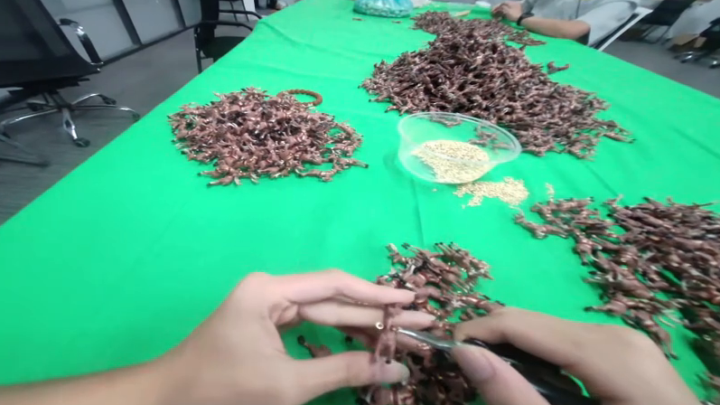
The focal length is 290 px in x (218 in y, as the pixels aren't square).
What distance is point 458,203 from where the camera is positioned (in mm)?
344

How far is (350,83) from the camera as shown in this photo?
585 millimetres

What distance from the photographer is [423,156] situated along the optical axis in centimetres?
39.2

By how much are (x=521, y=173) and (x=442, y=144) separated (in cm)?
11.6

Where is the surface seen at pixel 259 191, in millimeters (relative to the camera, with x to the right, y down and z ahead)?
(-114, -17, 310)

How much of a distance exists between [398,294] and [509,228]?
0.703ft

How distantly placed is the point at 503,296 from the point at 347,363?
0.17 metres

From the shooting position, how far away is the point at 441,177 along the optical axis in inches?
14.57

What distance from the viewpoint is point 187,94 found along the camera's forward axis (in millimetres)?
451

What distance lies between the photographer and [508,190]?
14.71 inches

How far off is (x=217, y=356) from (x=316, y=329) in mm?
89

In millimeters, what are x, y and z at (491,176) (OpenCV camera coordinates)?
(169, -47, 395)

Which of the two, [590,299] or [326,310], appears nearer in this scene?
[326,310]

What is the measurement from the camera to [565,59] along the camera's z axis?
3.129 ft

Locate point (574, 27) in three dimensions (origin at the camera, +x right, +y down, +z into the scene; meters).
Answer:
(0.838, -0.921, 1.188)

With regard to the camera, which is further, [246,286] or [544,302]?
[544,302]

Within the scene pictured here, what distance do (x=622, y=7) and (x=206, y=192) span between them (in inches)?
69.78

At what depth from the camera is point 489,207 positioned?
34.7 centimetres

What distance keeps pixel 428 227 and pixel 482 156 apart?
6.23 inches

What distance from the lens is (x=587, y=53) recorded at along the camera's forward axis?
3.386 feet
